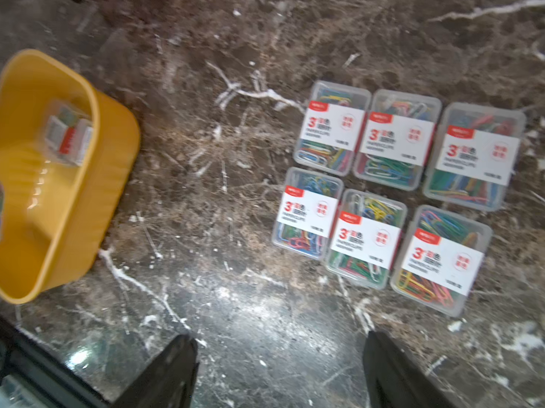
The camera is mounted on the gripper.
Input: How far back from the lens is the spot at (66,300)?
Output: 34.8cm.
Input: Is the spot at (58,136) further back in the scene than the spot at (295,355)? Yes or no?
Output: Yes.
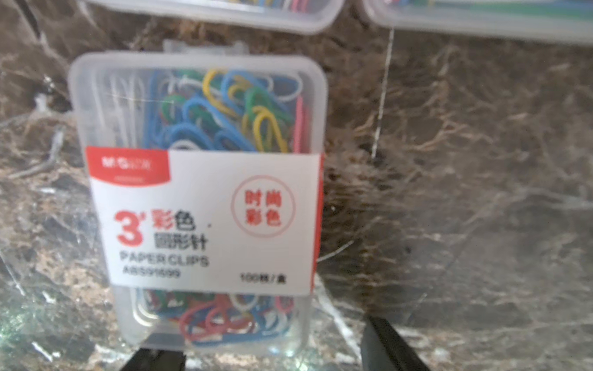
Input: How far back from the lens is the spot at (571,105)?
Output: 7.9cm.
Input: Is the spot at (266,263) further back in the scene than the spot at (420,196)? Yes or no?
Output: No.
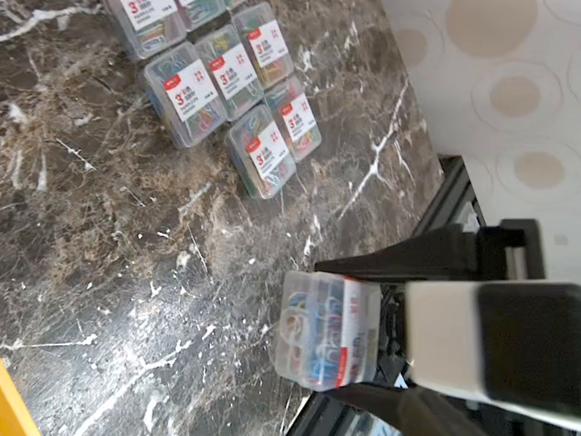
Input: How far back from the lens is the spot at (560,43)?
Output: 62.4cm.
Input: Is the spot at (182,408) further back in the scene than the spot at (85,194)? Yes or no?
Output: Yes.
